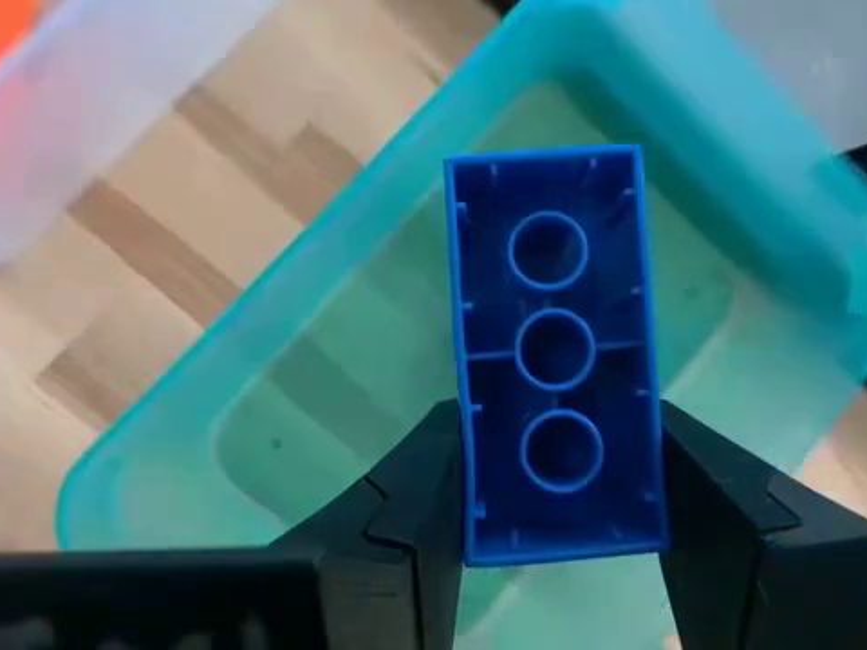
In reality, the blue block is 3.0 centimeters wide.
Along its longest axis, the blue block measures 6.3 centimeters.
